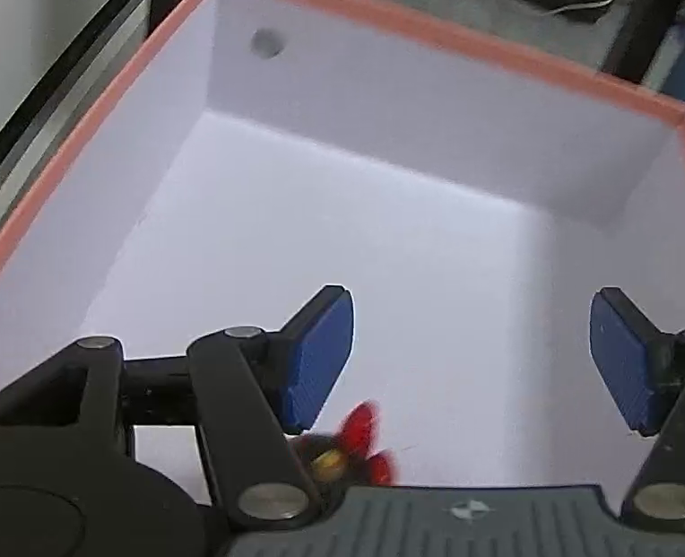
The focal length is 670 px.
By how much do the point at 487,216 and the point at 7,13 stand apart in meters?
0.415

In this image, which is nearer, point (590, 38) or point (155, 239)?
point (155, 239)

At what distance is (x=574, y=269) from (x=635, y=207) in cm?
6.1

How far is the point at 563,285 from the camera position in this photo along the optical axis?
0.438m

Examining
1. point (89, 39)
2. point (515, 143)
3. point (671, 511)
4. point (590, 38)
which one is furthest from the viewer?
point (590, 38)

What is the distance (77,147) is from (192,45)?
138 mm

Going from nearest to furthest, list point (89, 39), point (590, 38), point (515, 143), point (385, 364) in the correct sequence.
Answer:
point (385, 364) → point (515, 143) → point (89, 39) → point (590, 38)

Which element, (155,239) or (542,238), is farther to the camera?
(542,238)

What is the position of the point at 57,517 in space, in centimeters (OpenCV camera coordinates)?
(-3.0, 2.6, 6.3)

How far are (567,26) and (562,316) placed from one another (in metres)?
1.329

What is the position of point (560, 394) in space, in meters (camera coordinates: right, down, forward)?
(0.128, 0.073, 0.389)

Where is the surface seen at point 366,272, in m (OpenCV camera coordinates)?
(0.015, -0.004, 0.421)

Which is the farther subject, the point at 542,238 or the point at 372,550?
the point at 542,238

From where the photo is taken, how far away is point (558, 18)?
4.989 ft

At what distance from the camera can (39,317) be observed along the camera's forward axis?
0.964 feet

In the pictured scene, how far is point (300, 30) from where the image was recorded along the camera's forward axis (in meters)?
0.409

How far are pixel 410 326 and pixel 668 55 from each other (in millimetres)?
262

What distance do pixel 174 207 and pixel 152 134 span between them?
0.057 metres

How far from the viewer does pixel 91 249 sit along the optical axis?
1.115 feet

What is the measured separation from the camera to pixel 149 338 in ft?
1.203

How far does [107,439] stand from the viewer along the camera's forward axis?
0.260 feet

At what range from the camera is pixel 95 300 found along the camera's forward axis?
36.6 centimetres

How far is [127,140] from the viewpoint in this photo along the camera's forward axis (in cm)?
34.2
